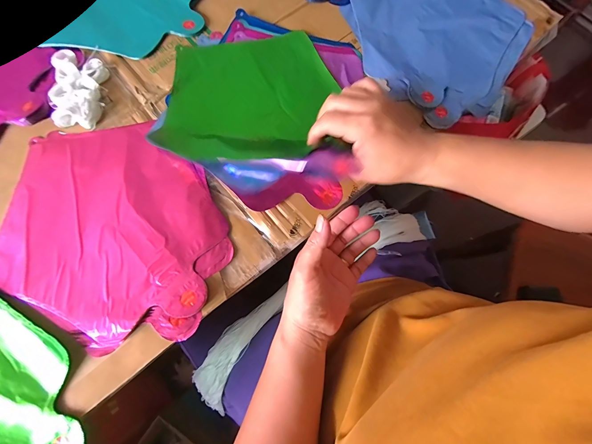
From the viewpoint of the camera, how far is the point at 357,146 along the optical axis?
0.877ft

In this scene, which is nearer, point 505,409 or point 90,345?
point 505,409

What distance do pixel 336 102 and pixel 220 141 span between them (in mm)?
129

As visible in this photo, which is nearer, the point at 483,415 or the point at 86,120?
the point at 483,415

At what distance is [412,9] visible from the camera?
0.39 meters

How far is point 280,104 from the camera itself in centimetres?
33.9

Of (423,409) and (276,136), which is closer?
(423,409)

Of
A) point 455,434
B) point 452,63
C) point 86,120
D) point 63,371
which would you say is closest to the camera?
point 455,434

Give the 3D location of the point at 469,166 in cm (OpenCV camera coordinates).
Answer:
(16.5, -5.3, 26.6)

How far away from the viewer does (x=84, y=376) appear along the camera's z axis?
264 millimetres

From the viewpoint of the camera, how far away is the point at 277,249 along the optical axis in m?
0.30

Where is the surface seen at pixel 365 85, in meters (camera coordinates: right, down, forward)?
(0.073, -0.144, 0.294)

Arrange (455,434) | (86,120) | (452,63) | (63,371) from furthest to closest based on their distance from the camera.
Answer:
(452,63) → (86,120) → (63,371) → (455,434)

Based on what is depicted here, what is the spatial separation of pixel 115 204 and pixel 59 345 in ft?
0.47

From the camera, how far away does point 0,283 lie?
0.918 feet

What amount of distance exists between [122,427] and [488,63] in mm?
1010

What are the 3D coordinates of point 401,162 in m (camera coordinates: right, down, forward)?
(0.100, -0.056, 0.264)

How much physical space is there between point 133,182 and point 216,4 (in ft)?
0.93

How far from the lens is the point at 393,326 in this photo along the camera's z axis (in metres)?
0.29

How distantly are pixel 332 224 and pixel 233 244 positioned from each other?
0.361ft

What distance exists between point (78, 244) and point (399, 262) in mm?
417

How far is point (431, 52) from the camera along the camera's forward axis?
0.37 m

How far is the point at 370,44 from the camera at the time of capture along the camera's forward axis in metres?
0.37
